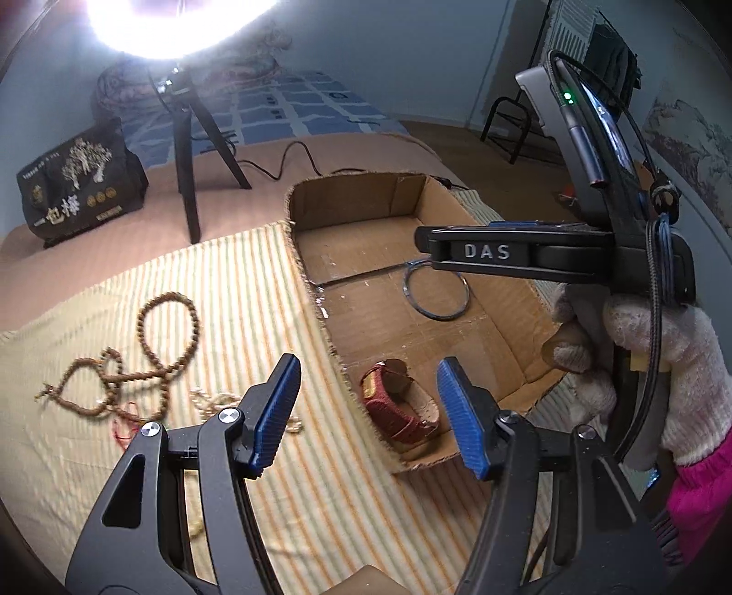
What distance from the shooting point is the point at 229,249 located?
27.9cm

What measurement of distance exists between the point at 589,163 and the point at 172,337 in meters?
0.306

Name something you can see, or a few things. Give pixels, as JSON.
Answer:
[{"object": "red-strapped watch", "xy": [403, 408]}]

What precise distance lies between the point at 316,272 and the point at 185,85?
0.262 m

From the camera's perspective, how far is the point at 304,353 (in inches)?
8.76

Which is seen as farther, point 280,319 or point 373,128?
point 373,128

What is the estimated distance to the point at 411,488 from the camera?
0.548 feet

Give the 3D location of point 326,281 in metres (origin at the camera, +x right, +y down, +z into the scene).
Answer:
(-0.038, -0.007, 0.263)

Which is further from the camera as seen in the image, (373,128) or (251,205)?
(373,128)

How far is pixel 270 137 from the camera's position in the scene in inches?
19.58

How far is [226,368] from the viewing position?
0.202 meters

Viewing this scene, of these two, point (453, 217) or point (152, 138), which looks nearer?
point (453, 217)

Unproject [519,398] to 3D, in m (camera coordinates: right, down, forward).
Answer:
(0.121, 0.088, 0.189)

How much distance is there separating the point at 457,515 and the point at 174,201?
493 millimetres

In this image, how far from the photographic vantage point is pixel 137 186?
0.293m

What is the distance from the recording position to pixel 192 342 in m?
0.207

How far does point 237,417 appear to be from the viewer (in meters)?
0.073

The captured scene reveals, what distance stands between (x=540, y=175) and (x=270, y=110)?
5.582 feet
